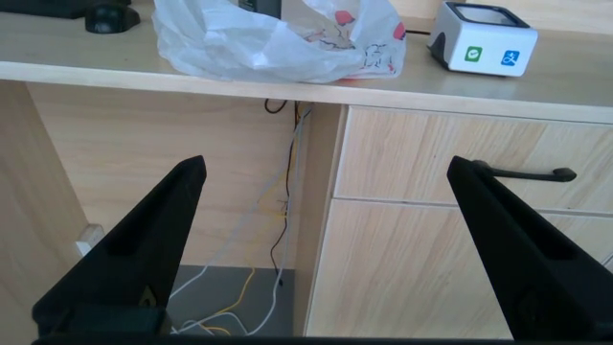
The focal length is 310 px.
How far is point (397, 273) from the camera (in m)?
0.545
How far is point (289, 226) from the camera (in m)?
1.061
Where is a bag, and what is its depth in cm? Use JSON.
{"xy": [222, 42], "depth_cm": 23.3}
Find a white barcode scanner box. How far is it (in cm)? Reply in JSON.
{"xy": [482, 42], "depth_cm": 36.8}
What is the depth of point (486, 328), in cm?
66.3
